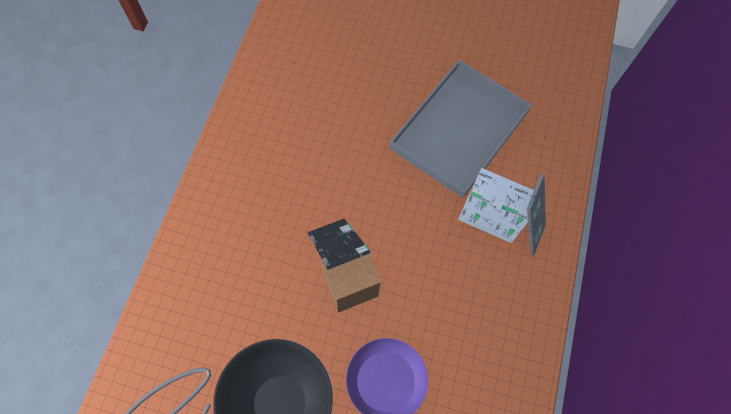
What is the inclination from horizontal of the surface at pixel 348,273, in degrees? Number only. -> 0
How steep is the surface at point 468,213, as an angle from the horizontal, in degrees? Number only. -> 90
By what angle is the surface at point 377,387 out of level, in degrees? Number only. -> 0
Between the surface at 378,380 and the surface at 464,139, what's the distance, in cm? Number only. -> 42.3
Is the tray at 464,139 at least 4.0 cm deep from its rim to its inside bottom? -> No.
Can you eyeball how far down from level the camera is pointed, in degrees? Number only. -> 68
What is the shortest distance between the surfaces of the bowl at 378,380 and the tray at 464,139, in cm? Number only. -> 26.0
